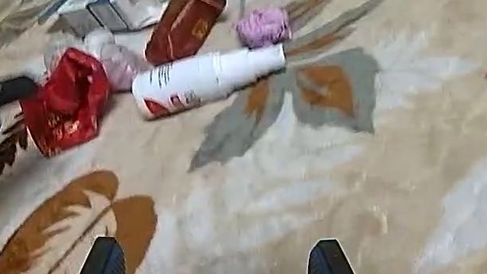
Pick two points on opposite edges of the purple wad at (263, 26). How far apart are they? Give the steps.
True size ≈ 3.4 cm
Edges: (237, 33), (289, 21)
Size in pixels = √((289 - 237)² + (33 - 21)²) = 53 px
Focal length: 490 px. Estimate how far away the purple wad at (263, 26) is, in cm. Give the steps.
Distance from the camera = focal length × true size / size in pixels = 490 × 3.4 / 53 = 31.4 cm
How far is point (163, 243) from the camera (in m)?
0.249
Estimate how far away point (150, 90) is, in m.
0.306
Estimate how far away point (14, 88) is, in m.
0.291
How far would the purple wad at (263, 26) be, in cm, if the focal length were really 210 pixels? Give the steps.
Distance from the camera = focal length × true size / size in pixels = 210 × 3.4 / 53 = 13.5 cm
